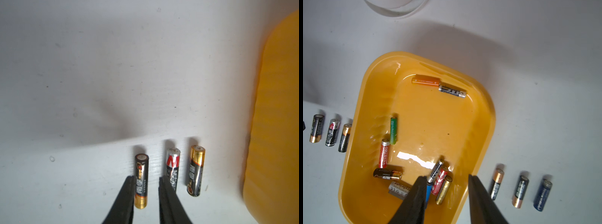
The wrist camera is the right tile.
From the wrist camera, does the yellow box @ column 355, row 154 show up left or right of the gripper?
left

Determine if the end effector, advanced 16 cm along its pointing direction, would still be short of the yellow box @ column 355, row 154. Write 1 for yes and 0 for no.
0

